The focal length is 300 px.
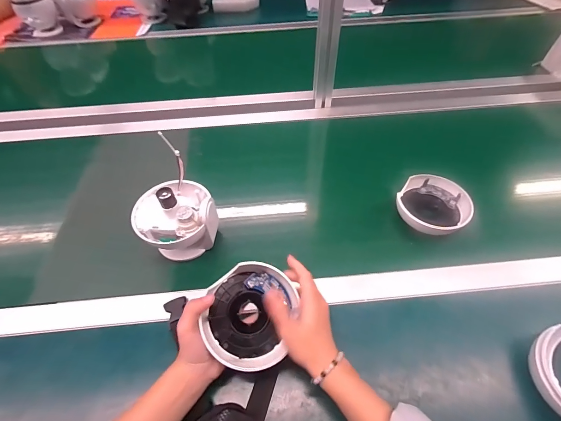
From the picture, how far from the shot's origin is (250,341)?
1.193 ft

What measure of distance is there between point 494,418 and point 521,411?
0.118 feet

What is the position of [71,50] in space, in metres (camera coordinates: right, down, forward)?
(-0.755, -0.578, 1.080)

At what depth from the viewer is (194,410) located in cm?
34.0

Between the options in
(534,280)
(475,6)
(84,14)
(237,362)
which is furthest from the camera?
(475,6)

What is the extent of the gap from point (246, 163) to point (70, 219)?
392mm

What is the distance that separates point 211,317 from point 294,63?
1.04 metres

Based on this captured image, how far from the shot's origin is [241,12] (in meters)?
1.16

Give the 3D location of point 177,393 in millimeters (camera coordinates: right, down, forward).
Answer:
(-110, 195, 320)

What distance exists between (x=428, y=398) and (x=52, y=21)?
1.41 metres

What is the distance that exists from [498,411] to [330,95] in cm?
62.9

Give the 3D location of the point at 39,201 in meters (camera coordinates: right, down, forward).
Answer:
(-0.701, -0.025, 0.871)

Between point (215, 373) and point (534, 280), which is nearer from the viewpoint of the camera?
point (215, 373)

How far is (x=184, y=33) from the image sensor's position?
999 mm

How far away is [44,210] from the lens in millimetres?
895

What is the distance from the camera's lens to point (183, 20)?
100.9cm

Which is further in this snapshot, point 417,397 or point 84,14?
point 84,14

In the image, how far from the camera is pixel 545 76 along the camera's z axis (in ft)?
2.56

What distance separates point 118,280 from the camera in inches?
30.27

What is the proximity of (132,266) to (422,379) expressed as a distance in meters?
0.70

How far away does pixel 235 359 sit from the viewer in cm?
33.3

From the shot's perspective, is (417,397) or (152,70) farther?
(152,70)

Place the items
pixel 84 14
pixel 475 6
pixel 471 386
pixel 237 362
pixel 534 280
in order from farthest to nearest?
pixel 475 6, pixel 84 14, pixel 534 280, pixel 471 386, pixel 237 362
